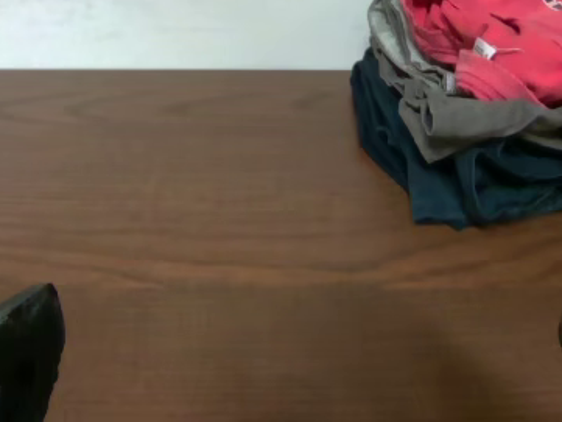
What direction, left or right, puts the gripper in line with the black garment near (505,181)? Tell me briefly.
The black garment near (505,181)? right.

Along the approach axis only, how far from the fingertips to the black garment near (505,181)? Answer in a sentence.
I'd say 24.1 centimetres.

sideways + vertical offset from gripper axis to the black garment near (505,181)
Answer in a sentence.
Shift 13.7 centimetres right and 10.4 centimetres down.

